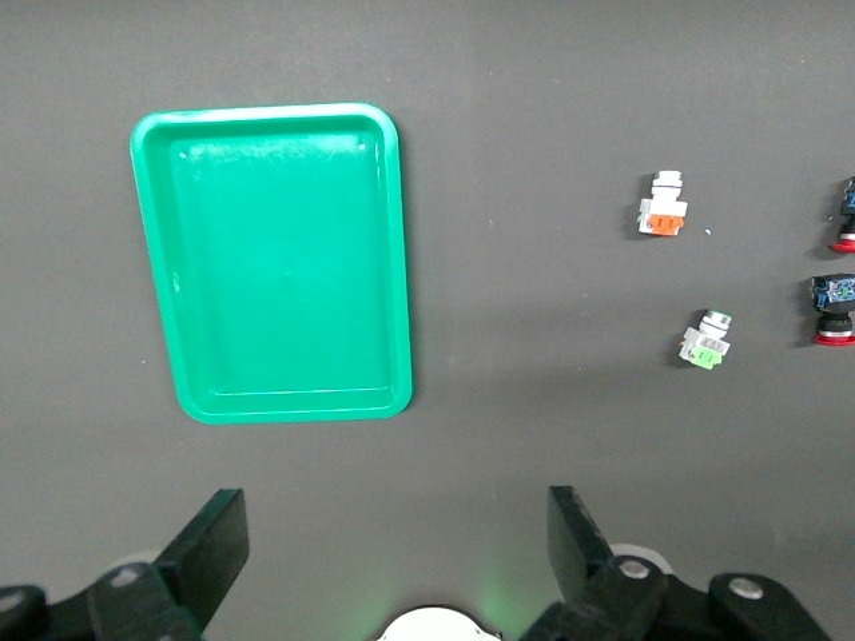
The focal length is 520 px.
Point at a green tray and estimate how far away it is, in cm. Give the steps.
Pixel: (271, 203)
Edges: (262, 108), (280, 421)
Span in pixels = √((280 - 262)² + (421 - 108)²) = 314 px
True span ≈ 33.2 cm
Distance from the camera = focal length × true span / span in pixels = 520 × 33.2 / 314 = 55.0 cm
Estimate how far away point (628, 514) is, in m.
0.653
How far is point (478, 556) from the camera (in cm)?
67.1
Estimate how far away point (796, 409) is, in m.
0.611
